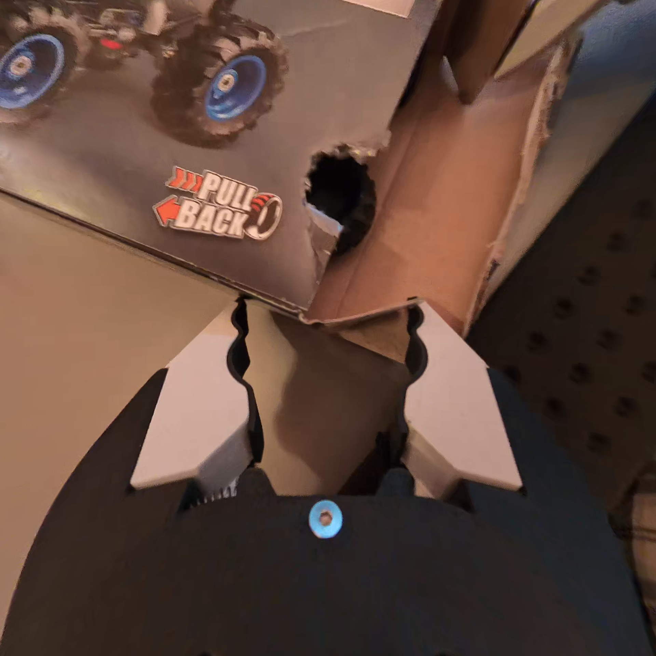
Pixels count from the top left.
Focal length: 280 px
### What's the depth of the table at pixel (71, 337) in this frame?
18.0cm

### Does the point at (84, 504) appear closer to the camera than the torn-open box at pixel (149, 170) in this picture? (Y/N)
Y

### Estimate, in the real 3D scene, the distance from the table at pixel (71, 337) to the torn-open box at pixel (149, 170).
14.3cm

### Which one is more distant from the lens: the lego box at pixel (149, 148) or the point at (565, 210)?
the point at (565, 210)

